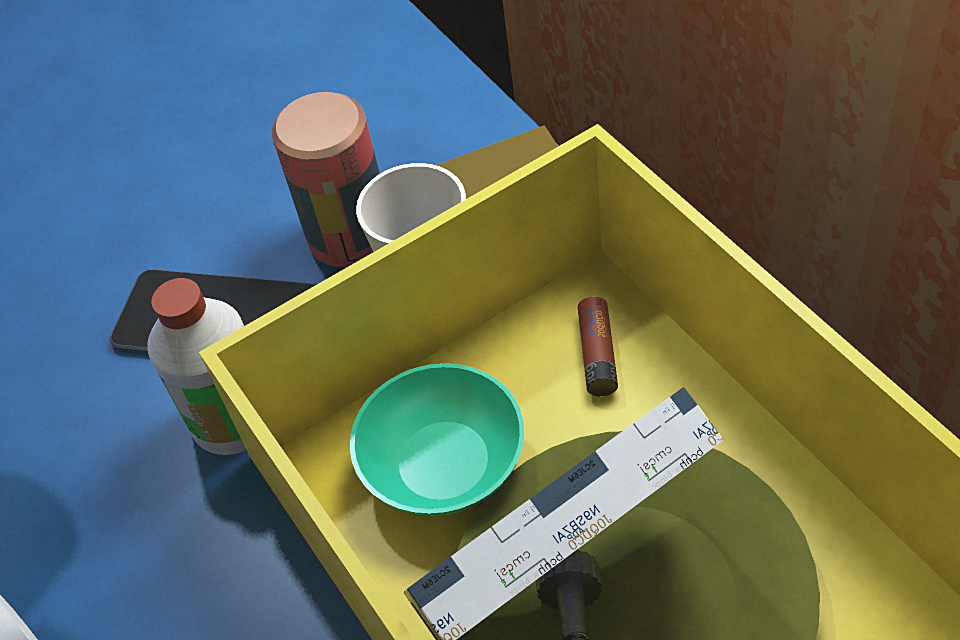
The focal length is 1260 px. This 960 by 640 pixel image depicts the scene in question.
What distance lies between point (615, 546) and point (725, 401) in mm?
131

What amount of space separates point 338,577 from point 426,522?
0.280 ft

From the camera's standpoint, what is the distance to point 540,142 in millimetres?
957

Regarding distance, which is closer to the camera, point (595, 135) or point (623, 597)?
point (623, 597)

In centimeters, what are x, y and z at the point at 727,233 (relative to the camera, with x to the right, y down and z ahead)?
(29.0, -10.1, 147.5)

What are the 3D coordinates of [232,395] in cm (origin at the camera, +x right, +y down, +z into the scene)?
(-14.4, 4.4, 73.3)

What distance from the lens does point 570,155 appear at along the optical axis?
82.7cm

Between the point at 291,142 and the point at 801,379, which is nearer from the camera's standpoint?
the point at 801,379

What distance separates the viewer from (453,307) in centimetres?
86.0

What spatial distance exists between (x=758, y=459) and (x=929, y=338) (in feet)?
1.633

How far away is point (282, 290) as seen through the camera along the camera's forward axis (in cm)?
92.6

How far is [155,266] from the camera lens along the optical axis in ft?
3.170

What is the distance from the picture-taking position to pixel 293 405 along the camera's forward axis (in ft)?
2.716

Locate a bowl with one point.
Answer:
(437,439)

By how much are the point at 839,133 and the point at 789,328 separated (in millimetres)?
500

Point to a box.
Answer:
(562, 517)

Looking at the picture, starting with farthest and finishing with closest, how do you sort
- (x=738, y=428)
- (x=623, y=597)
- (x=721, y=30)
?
(x=721, y=30) → (x=738, y=428) → (x=623, y=597)

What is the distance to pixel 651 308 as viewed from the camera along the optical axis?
0.884 m

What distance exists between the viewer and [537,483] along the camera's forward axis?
0.790 m
